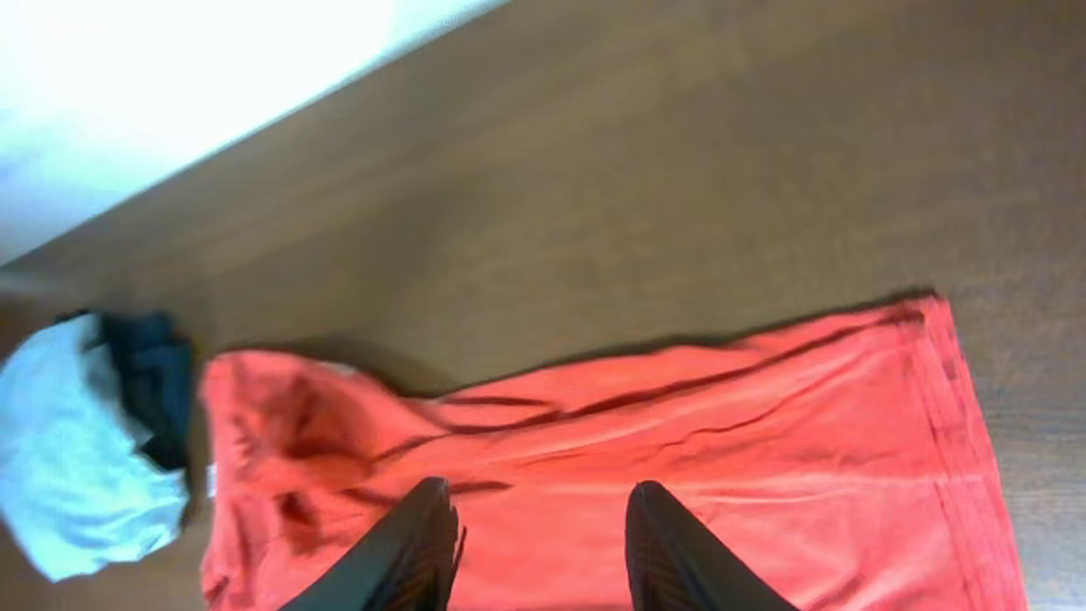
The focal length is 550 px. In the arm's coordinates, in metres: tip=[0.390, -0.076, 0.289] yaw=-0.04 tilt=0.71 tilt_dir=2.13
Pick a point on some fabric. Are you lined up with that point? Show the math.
Fabric: at (805, 430)
Going straight down, the gripper lands at: (738, 417)
Offset right in the picture ≈ 0.038 m
Offset up in the picture ≈ -0.005 m
Picture right, in the arm's axes = (cos(yaw), sin(yaw)) = (cos(-0.04), sin(-0.04)) = (0.999, -0.040)
Picture up, in the arm's axes = (-sin(yaw), cos(yaw)) = (0.040, 0.999)
Move = offset right × picture right + offset up × picture up = 0.038 × (0.999, -0.040) + (-0.005) × (0.040, 0.999) = (0.038, -0.007) m
Goal = tip + move = (0.390, -0.076) + (0.038, -0.007) = (0.428, -0.083) m
Length of the move = √(0.038² + (-0.007)²) = 0.039 m
Lined up (within 0.02 m)? 0.039 ≥ 0.02, so no
